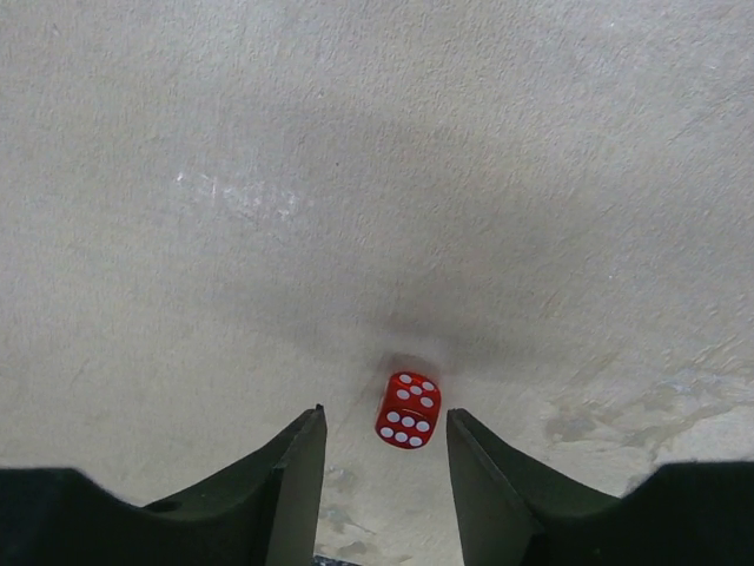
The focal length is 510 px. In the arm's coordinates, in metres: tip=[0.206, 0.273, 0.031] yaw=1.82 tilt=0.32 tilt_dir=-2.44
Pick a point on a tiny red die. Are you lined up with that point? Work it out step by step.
Tiny red die: at (411, 401)
Going straight down, the gripper lands at: (394, 378)
Error right in the image ≈ 0.006 m
Error up in the image ≈ -0.005 m
Image right, in the arm's axes = (cos(yaw), sin(yaw)) = (cos(1.82), sin(1.82)) = (-0.247, 0.969)
Image up, in the arm's axes = (-sin(yaw), cos(yaw)) = (-0.969, -0.247)
Move = error right × image right + error up × image up = 0.006 × (-0.247, 0.969) + (-0.005) × (-0.969, -0.247) = (0.003, 0.007) m
New position = tip + move = (0.206, 0.273) + (0.003, 0.007) = (0.209, 0.280) m
Length of the move = √(0.003² + 0.007²) = 0.008 m
Lined up (within 0.02 m)? 0.008 < 0.02, so yes
